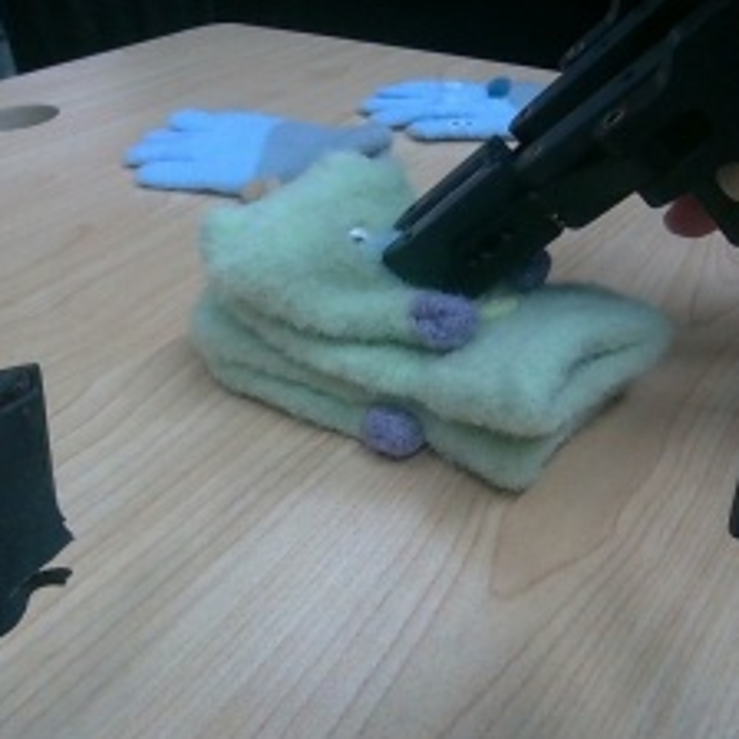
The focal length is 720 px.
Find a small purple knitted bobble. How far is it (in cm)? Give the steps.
Position in the image: (440, 315)
Opposite edges: (414, 320), (476, 320)
Apparent size = 476 − 414 = 62 px
Physical size ≈ 1.5 cm
Distance = focal length × physical size / apparent size = 720 × 1.5 / 62 = 17.4 cm
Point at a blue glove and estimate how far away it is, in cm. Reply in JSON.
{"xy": [232, 153], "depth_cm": 32.9}
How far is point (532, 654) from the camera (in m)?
0.137
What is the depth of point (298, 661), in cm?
13.8
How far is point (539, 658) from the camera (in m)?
0.136
